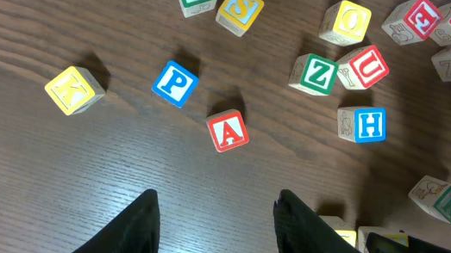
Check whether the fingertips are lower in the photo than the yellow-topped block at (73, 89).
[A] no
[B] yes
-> [B] yes
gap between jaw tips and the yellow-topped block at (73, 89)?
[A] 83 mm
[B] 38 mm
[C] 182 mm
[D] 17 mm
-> [C] 182 mm
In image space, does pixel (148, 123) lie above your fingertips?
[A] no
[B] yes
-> [B] yes
